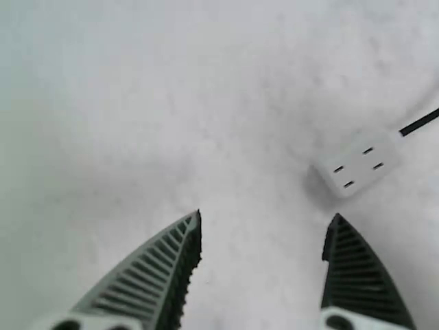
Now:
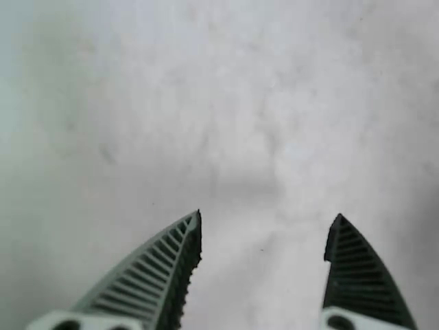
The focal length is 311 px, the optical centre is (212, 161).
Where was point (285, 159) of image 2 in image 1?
hidden
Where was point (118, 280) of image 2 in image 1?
on the gripper
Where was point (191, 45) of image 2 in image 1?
[116, 176]
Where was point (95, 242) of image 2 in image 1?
hidden
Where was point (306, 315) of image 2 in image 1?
[248, 307]
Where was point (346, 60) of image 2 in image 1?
[205, 153]
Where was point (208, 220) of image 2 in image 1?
hidden
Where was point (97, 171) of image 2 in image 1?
[93, 268]
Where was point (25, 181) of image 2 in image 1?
[53, 289]
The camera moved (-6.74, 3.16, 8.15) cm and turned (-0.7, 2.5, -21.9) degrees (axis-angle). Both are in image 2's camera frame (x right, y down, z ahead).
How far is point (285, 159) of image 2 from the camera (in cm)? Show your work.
Match in image 1: hidden, so can't triangulate
Depth: about 13.9 cm
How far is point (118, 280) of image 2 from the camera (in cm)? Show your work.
Match in image 1: it moves with the camera, so can't triangulate
Depth: about 9.0 cm
